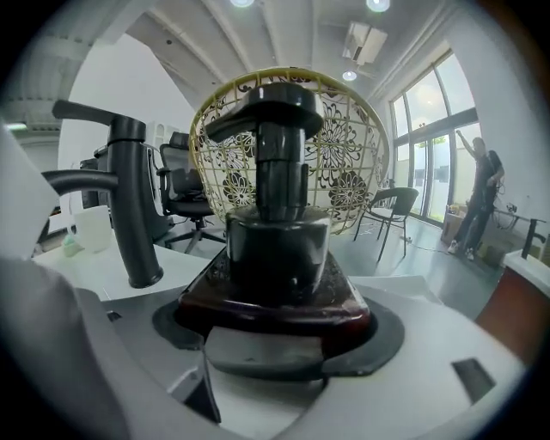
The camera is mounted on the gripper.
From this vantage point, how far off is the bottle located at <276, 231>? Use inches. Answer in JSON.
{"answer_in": 2.8}
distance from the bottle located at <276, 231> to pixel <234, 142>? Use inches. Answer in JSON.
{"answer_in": 7.6}
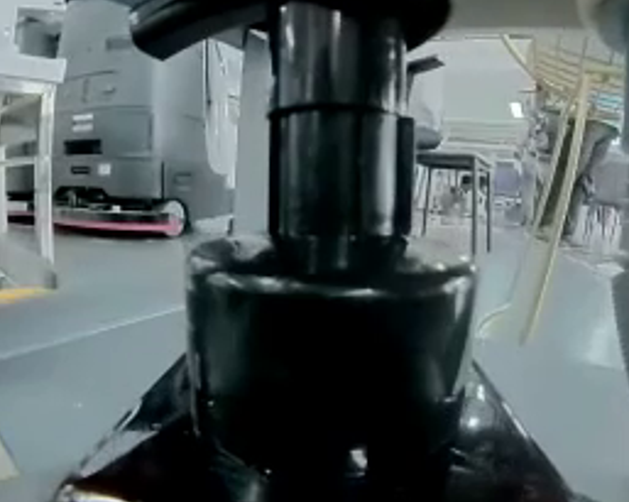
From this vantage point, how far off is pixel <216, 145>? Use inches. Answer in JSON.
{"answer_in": 60.7}
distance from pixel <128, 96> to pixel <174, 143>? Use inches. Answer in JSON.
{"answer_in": 9.1}
